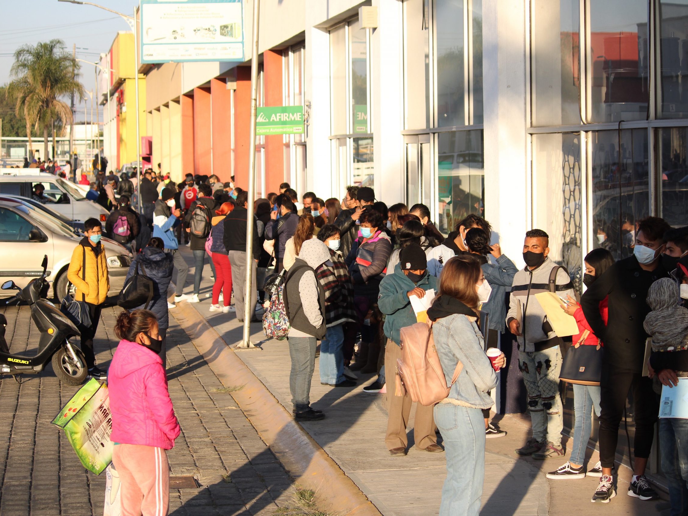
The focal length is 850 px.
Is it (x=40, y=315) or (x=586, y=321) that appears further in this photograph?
(x=40, y=315)

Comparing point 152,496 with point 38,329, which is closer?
point 152,496

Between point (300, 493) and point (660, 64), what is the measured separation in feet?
16.6

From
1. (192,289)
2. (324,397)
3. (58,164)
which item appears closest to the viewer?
(324,397)

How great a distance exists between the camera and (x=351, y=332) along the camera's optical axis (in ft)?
32.9

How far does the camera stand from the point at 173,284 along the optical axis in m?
18.5

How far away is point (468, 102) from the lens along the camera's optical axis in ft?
38.6

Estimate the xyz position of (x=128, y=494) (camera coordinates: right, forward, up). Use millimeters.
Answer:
(-1262, 5013, -1387)

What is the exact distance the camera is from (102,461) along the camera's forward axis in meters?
5.13

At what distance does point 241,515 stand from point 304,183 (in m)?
15.9

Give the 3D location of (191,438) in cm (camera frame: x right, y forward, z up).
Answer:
(-140, 786, -166)

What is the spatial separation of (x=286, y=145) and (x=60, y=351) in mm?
13973

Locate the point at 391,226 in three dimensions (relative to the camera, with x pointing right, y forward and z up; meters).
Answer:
(0.56, 10.08, 0.37)

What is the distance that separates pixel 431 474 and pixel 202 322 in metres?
8.02

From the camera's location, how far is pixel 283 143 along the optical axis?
23223mm

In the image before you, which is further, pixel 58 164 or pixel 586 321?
pixel 58 164

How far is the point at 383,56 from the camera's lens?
45.3 feet

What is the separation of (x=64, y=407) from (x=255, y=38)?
282 inches

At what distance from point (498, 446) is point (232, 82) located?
2324 cm

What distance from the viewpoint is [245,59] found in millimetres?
22507

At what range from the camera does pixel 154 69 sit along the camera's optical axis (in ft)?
164

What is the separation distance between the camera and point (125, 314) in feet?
17.8

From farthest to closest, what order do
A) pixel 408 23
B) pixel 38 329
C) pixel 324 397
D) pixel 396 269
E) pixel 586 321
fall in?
pixel 408 23
pixel 38 329
pixel 324 397
pixel 396 269
pixel 586 321
